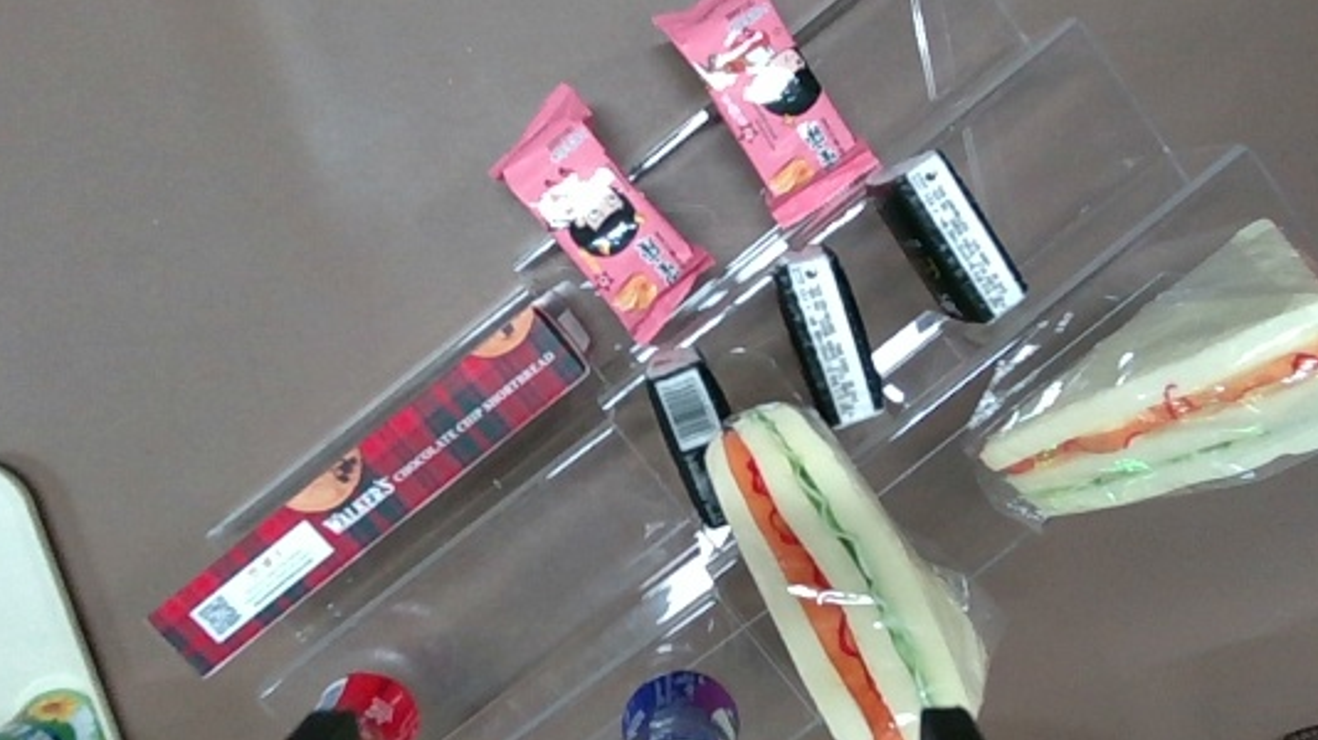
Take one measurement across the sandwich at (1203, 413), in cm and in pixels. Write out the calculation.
Actual span ~ 7.0 cm
Edges: (1131, 320), (1251, 474)
Apparent span = sqrt((1251 - 1131)**2 + (474 - 320)**2) = 195 px
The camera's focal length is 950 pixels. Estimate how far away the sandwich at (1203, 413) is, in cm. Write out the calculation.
Distance = focal length * actual span / apparent span = 950 * 7.0 / 195 = 34.1 cm
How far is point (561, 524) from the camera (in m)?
0.553
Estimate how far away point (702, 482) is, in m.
0.409
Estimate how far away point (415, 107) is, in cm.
51.9
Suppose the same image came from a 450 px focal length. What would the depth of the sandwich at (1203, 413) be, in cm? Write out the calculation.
Distance = focal length * actual span / apparent span = 450 * 7.0 / 195 = 16.2 cm
